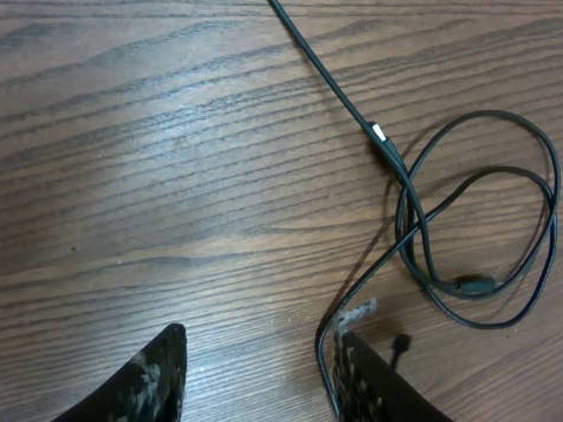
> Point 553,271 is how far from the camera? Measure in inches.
14.1 inches or so.
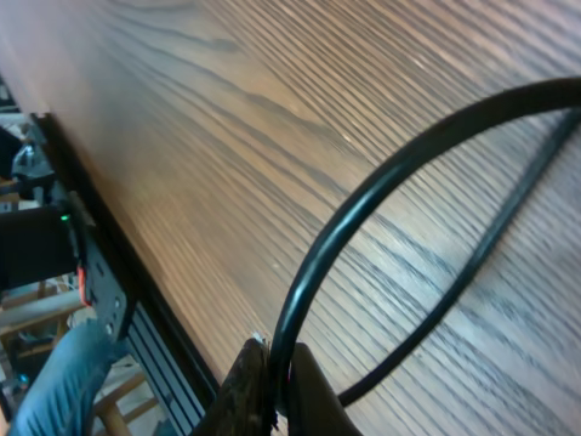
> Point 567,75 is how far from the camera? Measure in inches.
4.5 inches or so.
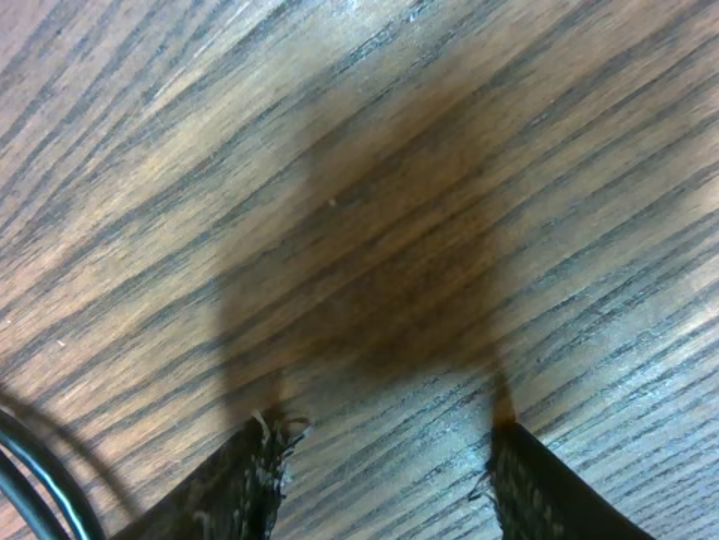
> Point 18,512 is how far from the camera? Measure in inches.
4.2 inches or so.
